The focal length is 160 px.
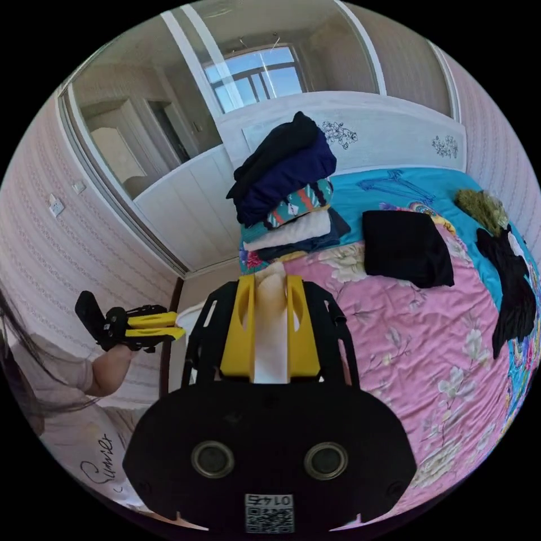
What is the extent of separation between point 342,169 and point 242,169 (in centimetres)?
60.9

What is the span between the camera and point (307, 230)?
489 mm

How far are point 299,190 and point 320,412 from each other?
457 mm

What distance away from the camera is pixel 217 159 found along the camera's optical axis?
779 millimetres

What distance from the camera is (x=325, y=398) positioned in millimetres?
43

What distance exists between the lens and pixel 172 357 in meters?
1.14

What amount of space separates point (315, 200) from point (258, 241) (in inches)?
9.34

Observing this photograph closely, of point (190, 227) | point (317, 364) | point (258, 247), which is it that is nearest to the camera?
point (317, 364)

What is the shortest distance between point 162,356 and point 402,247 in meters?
1.71

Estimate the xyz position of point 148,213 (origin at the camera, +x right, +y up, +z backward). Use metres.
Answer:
(-1.001, 0.514, -0.985)

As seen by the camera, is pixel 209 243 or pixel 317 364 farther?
pixel 209 243

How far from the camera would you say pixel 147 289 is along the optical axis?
1.09 metres

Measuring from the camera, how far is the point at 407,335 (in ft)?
0.94

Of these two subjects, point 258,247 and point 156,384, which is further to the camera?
point 156,384

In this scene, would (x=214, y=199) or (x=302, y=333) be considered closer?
(x=302, y=333)

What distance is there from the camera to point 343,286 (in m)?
0.42

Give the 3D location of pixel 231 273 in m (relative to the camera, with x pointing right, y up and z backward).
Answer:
(-0.380, 0.030, -1.473)

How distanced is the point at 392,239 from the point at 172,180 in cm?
127.0

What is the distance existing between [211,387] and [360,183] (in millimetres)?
967

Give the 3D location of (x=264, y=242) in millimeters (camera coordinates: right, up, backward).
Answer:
(-26, 119, -541)

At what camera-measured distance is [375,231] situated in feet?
1.47

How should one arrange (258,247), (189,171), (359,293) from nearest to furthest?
(359,293), (258,247), (189,171)

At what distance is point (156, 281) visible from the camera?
121.1cm
